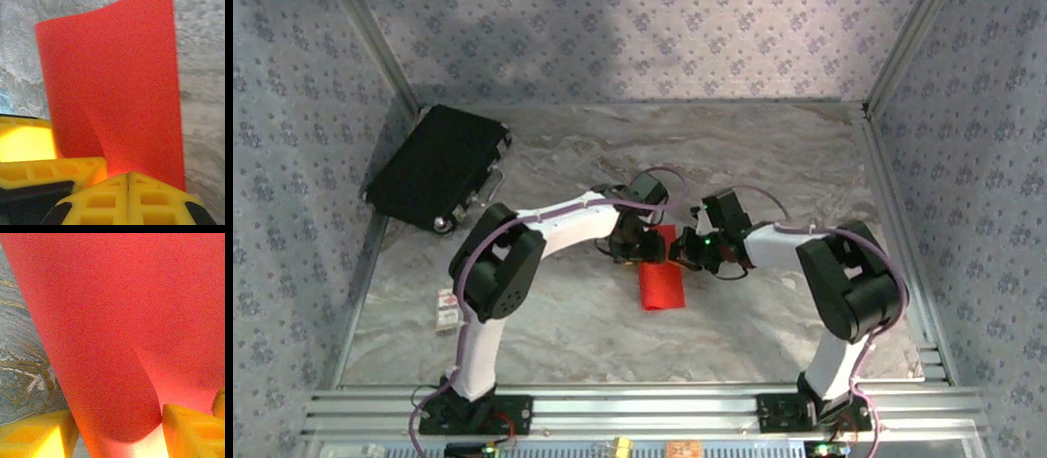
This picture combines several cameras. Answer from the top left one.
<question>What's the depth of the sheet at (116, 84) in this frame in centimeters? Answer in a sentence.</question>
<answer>From the viewpoint of this photo, the sheet at (116, 84) is 10.2 centimeters away.</answer>
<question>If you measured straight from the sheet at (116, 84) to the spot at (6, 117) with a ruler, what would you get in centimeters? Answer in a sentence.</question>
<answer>The estimated distance from the spot at (6, 117) to the sheet at (116, 84) is 9.2 centimeters.</answer>
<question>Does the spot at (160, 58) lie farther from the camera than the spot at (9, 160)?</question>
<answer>no</answer>
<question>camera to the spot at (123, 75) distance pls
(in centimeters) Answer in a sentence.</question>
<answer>From where the picture was taken, the spot at (123, 75) is about 9.7 centimeters away.</answer>
